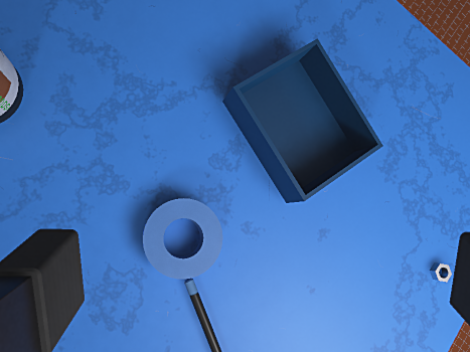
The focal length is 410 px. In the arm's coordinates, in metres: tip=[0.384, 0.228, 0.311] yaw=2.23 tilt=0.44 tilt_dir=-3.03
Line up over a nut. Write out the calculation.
Nut: at (444, 275)
Where the gripper would land: (171, 232)
Error right in the image ≈ 0.262 m
Error up in the image ≈ -0.040 m
Image right, in the arm's axes = (cos(yaw), sin(yaw)) = (cos(2.23), sin(2.23)) = (-0.612, 0.790)
Image up, in the arm's axes = (-sin(yaw), cos(yaw)) = (-0.790, -0.612)
Move = error right * image right + error up * image up = 0.262 * (-0.612, 0.790) + (-0.040) * (-0.790, -0.612) = (-0.129, 0.231) m
New position = tip + move = (0.384, 0.228) + (-0.129, 0.231) = (0.255, 0.459) m
Distance to move = sqrt((-0.129)^2 + 0.231^2) = 0.265 m
Lined up to begin with (within 0.02 m)? 0.265 >= 0.02, so no
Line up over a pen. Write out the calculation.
Pen: at (214, 346)
Where the gripper would land: (171, 232)
Error right in the image ≈ 0.037 m
Error up in the image ≈ -0.092 m
Image right, in the arm's axes = (cos(yaw), sin(yaw)) = (cos(2.23), sin(2.23)) = (-0.612, 0.790)
Image up, in the arm's axes = (-sin(yaw), cos(yaw)) = (-0.790, -0.612)
Move = error right * image right + error up * image up = 0.037 * (-0.612, 0.790) + (-0.092) * (-0.790, -0.612) = (0.050, 0.086) m
New position = tip + move = (0.384, 0.228) + (0.050, 0.086) = (0.434, 0.314) m
Distance to move = sqrt(0.050^2 + 0.086^2) = 0.099 m
Lined up to begin with (within 0.02 m)? 0.099 >= 0.02, so no
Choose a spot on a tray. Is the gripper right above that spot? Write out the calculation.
Tray: at (302, 122)
Where the gripper would land: (171, 232)
Error right in the image ≈ 0.118 m
Error up in the image ≈ 0.101 m
Image right, in the arm's axes = (cos(yaw), sin(yaw)) = (cos(2.23), sin(2.23)) = (-0.612, 0.790)
Image up, in the arm's axes = (-sin(yaw), cos(yaw)) = (-0.790, -0.612)
Move = error right * image right + error up * image up = 0.118 * (-0.612, 0.790) + 0.101 * (-0.790, -0.612) = (-0.152, 0.031) m
New position = tip + move = (0.384, 0.228) + (-0.152, 0.031) = (0.232, 0.259) m
Distance to move = sqrt((-0.152)^2 + 0.031^2) = 0.155 m
Lined up (within 0.02 m)? 0.155 >= 0.02, so no
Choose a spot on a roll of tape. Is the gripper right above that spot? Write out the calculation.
Roll of tape: at (202, 249)
Where the gripper would land: (171, 232)
Error right in the image ≈ 0.024 m
Error up in the image ≈ -0.013 m
Image right, in the arm's axes = (cos(yaw), sin(yaw)) = (cos(2.23), sin(2.23)) = (-0.612, 0.790)
Image up, in the arm's axes = (-sin(yaw), cos(yaw)) = (-0.790, -0.612)
Move = error right * image right + error up * image up = 0.024 * (-0.612, 0.790) + (-0.013) * (-0.790, -0.612) = (-0.004, 0.027) m
New position = tip + move = (0.384, 0.228) + (-0.004, 0.027) = (0.380, 0.255) m
Distance to move = sqrt((-0.004)^2 + 0.027^2) = 0.027 m
Lined up (within 0.02 m)? 0.027 >= 0.02, so no
